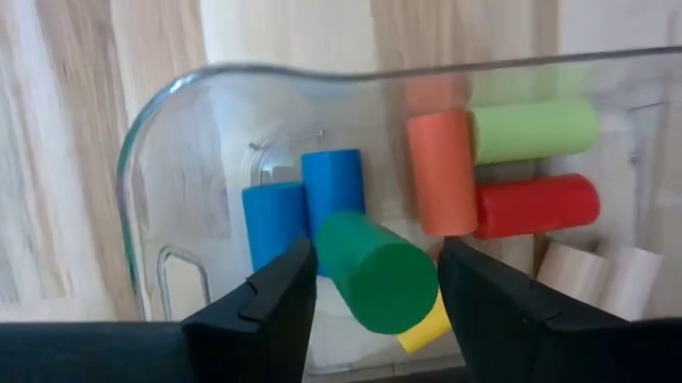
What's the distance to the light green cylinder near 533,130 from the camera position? 6.8 inches
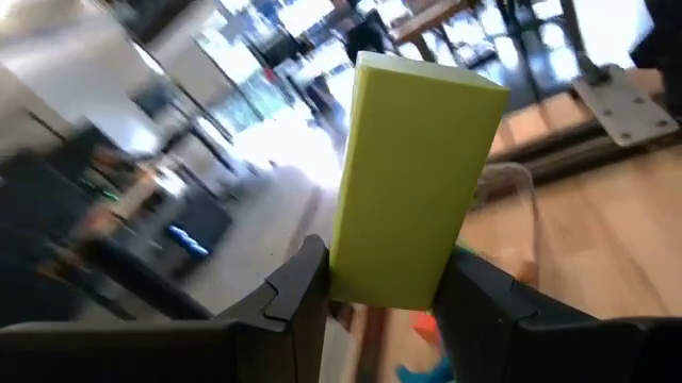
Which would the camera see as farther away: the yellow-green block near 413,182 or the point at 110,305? the point at 110,305
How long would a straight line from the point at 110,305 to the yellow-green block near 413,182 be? 108.6 inches
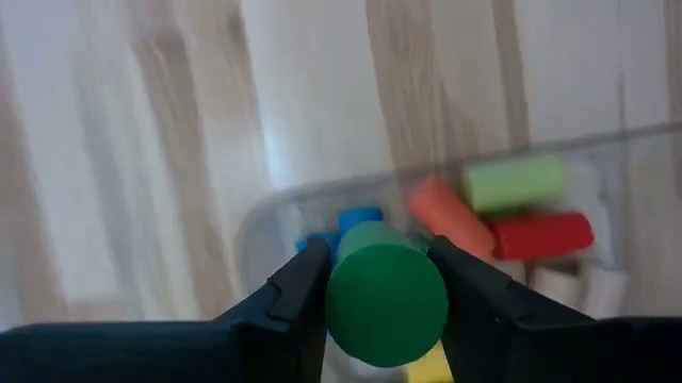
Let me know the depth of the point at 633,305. 10.5 inches
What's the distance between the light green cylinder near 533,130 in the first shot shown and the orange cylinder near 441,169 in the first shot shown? 2.0 inches
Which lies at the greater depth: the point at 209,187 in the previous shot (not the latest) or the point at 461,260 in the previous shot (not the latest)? the point at 209,187 in the previous shot (not the latest)
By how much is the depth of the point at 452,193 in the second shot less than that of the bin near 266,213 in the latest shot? 7.0 inches
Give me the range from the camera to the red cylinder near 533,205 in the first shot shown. 6.9 inches
